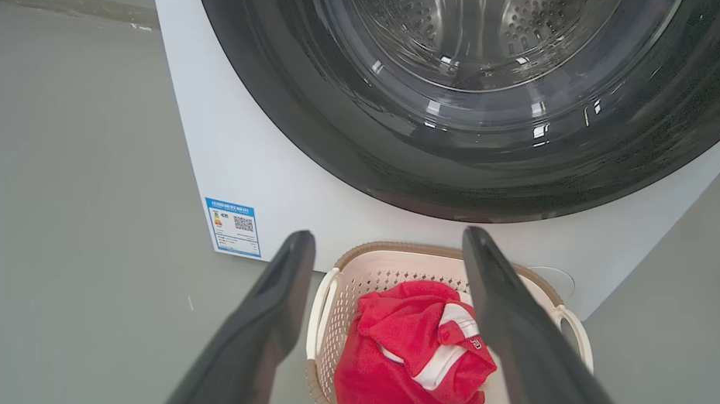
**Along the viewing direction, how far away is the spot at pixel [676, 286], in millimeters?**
Roughly 704 mm.

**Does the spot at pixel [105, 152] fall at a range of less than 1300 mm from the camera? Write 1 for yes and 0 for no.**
1

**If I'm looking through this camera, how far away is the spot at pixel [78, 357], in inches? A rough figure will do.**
Roughly 19 in.

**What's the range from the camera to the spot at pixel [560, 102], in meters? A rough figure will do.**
Roughly 0.37 m.

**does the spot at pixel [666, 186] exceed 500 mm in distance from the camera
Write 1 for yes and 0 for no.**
0

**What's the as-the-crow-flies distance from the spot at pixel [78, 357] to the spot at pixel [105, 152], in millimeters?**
Roughly 382 mm.

